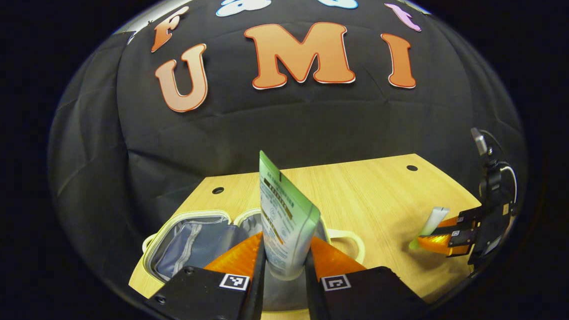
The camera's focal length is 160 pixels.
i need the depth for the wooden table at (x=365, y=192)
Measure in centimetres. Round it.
Depth: 50 cm.
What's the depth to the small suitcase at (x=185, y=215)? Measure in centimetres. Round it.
I'd say 39 cm.
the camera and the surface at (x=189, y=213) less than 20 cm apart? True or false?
False.
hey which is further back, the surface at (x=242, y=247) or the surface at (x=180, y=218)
The surface at (x=180, y=218) is more distant.
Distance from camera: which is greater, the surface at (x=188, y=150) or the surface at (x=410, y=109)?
The surface at (x=188, y=150) is more distant.
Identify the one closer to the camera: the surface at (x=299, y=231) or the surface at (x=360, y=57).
Looks like the surface at (x=299, y=231).
